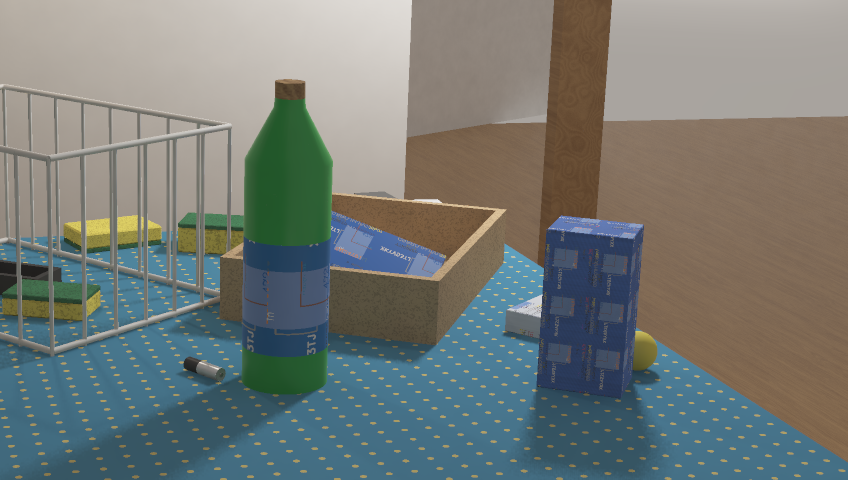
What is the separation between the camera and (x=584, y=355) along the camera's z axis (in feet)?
5.05

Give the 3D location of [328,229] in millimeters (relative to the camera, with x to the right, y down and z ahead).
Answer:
(-96, -11, 1498)

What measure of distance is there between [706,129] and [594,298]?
570.5 centimetres

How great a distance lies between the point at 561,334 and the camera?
154.1 cm

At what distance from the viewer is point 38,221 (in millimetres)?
2380

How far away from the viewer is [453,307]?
175.2cm

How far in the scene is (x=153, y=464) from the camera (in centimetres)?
132.4

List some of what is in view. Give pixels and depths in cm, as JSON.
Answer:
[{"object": "bottle", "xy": [286, 250], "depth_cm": 147.1}]

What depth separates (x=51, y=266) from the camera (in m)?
1.57

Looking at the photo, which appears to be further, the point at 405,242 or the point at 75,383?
the point at 405,242

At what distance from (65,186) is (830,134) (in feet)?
17.53

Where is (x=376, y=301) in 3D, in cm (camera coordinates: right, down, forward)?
(-5.4, 6.9, 168.8)

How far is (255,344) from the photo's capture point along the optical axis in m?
1.50

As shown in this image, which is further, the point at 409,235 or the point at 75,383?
the point at 409,235

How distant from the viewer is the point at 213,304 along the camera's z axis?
1.80 metres

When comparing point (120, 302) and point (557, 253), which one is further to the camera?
point (120, 302)

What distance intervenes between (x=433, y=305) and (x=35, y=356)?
17.09 inches

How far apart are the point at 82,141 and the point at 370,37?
710 mm
